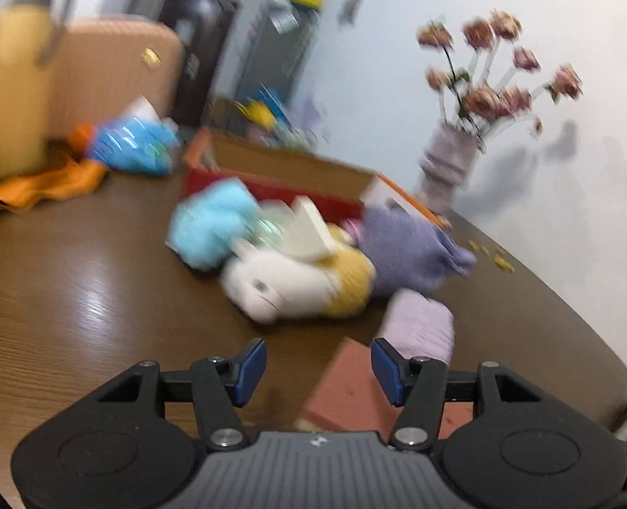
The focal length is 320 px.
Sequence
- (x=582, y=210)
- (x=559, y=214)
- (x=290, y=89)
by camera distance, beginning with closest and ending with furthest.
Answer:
(x=582, y=210), (x=559, y=214), (x=290, y=89)

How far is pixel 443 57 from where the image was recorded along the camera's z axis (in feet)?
3.431

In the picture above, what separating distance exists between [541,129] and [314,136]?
170.6 cm

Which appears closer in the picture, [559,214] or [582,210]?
[582,210]

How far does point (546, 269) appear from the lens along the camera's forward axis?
2.134 feet

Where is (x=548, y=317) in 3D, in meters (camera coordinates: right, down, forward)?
(0.427, 0.109, 0.451)

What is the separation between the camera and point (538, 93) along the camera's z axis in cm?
66.3

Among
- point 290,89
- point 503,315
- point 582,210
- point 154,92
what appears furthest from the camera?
point 290,89

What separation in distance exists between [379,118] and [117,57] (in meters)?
1.307

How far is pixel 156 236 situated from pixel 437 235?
27.8 cm

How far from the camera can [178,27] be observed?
3318 millimetres

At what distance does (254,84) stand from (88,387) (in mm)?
3129

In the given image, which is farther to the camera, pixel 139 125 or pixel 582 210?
pixel 582 210

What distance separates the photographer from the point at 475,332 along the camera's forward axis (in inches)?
12.78

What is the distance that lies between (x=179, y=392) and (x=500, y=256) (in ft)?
2.524

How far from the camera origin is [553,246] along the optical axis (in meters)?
0.638

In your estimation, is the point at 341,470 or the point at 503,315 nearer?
the point at 341,470

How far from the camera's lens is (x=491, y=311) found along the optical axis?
1.274 ft

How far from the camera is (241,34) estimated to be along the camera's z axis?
3.670m

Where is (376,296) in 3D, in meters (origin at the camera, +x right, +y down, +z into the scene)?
(0.060, 0.040, 0.294)

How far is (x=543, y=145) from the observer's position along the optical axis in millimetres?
667

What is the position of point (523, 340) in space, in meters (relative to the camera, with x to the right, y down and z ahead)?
(0.284, 0.113, 0.347)

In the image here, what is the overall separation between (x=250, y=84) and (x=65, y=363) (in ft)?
10.209
